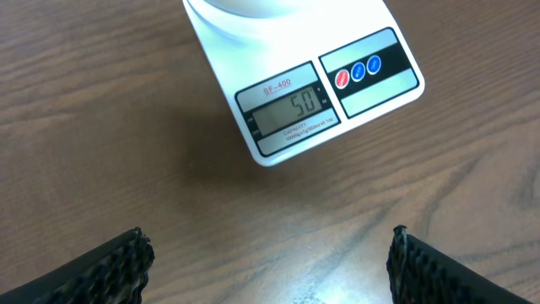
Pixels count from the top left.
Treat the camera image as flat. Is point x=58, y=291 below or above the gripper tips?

Below

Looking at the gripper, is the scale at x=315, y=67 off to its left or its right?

Right

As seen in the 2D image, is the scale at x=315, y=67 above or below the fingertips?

Above

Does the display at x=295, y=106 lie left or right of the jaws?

Right

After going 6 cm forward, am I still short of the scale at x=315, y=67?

Yep

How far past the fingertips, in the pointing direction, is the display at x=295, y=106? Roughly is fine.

Approximately 14 cm

